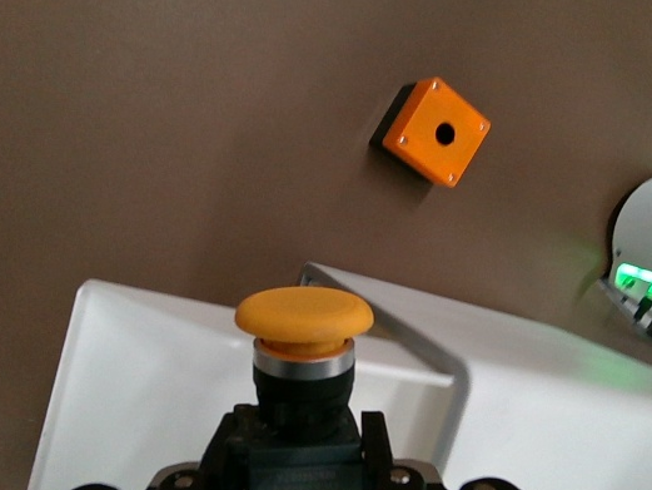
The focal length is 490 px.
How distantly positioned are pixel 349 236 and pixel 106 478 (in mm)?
328

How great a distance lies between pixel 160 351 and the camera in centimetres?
24.8

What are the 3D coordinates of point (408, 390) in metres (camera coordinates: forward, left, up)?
(0.244, -0.042, -0.074)

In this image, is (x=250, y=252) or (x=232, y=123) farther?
(x=250, y=252)

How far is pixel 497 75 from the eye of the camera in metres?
0.532

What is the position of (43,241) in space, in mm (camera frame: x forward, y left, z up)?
(426, 247, 3)

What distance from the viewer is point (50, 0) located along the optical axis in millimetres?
392

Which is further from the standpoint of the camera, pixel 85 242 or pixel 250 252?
pixel 250 252

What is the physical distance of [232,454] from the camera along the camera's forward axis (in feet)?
0.439

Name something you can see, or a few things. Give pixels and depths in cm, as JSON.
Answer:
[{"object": "button", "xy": [304, 332], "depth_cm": 13.0}]

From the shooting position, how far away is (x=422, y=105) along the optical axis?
44.4 centimetres

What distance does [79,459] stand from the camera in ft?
0.812

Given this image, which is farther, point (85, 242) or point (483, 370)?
point (85, 242)

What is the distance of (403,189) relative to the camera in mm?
525

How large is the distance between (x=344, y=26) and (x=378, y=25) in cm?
3.6

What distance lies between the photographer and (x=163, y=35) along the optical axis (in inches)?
16.61

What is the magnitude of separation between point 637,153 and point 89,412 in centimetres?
67.9

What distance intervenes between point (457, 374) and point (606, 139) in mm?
492
